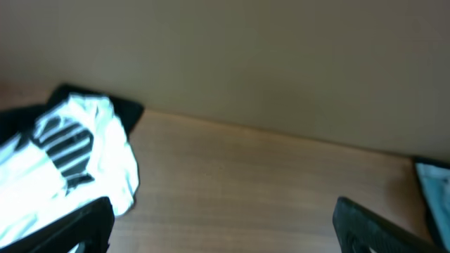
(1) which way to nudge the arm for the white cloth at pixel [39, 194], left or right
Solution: Left
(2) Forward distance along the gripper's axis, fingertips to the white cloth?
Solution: About 226 mm
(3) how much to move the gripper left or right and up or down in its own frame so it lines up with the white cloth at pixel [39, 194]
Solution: 320 mm to the left, 204 mm down
